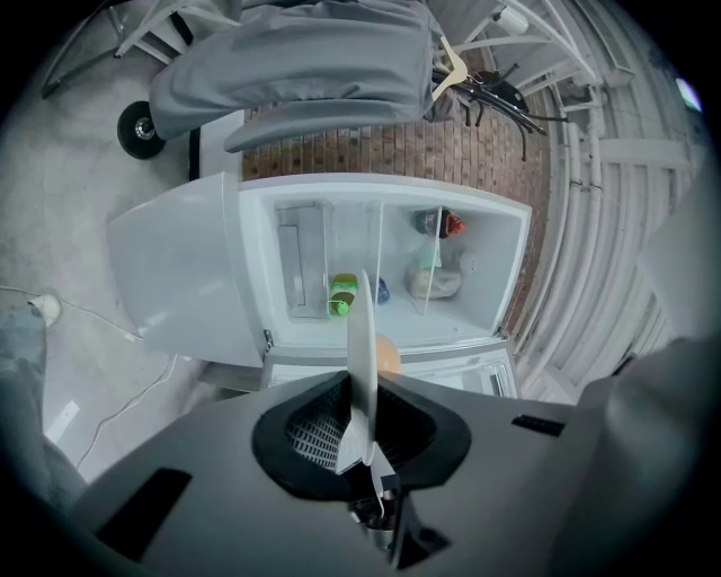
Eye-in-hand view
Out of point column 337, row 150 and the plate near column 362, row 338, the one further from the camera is point column 337, row 150.
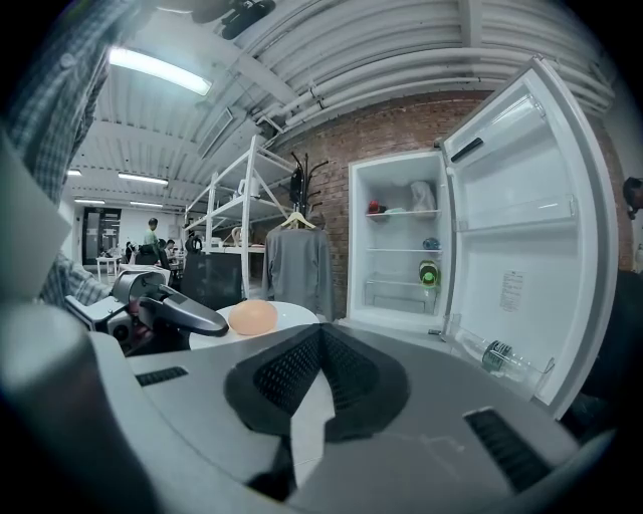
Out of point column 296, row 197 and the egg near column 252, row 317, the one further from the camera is point column 296, row 197.
